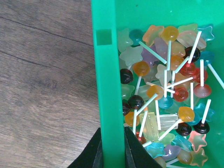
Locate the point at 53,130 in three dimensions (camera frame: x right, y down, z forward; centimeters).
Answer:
(-6.0, 4.6, 13.7)

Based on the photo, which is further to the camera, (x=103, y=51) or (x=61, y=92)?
(x=61, y=92)

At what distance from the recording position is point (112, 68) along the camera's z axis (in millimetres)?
64

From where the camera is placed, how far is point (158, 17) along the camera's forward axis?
0.121 metres

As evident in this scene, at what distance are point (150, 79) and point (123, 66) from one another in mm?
29

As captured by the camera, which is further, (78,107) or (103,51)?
(78,107)

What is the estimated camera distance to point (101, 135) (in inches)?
2.62

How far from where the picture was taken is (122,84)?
0.423 feet

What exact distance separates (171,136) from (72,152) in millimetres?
100

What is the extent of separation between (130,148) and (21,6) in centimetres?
15.5

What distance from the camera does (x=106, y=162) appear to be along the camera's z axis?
6.7cm

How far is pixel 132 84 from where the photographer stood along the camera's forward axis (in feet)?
0.437

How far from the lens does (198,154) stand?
134 mm

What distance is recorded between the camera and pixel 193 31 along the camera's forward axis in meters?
0.128

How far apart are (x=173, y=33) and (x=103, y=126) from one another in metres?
0.110

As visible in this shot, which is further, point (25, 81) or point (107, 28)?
point (25, 81)

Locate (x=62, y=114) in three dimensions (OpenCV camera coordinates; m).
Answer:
(-0.051, 0.029, 0.136)

